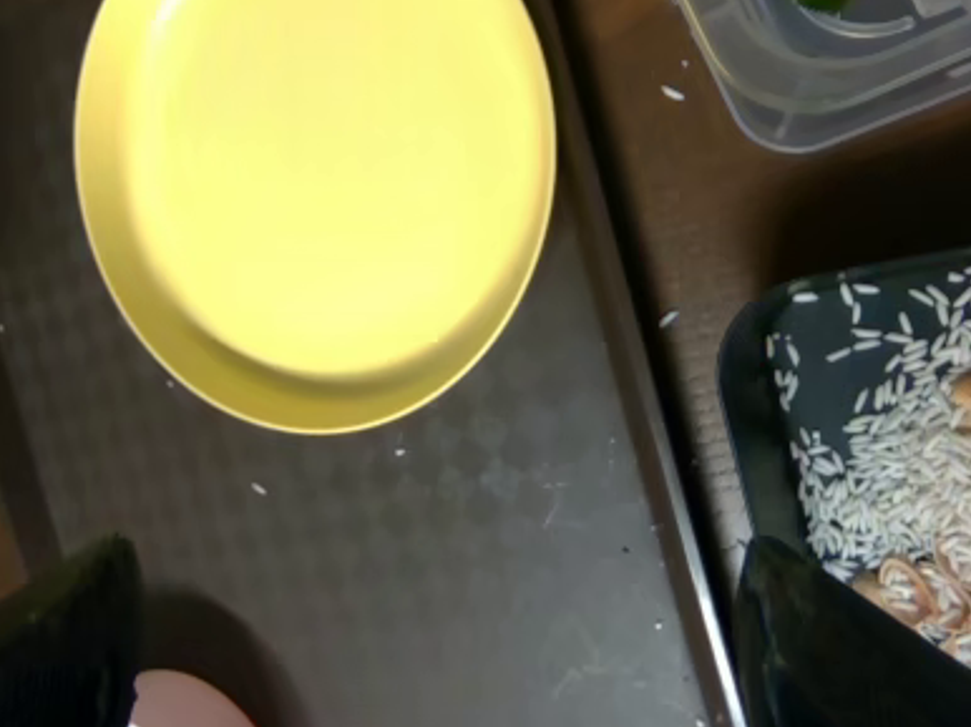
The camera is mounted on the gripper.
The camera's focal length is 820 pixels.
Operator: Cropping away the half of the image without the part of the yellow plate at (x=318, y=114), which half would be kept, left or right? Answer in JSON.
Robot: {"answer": "left"}
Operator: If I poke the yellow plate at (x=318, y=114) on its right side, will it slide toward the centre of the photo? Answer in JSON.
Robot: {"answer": "no"}
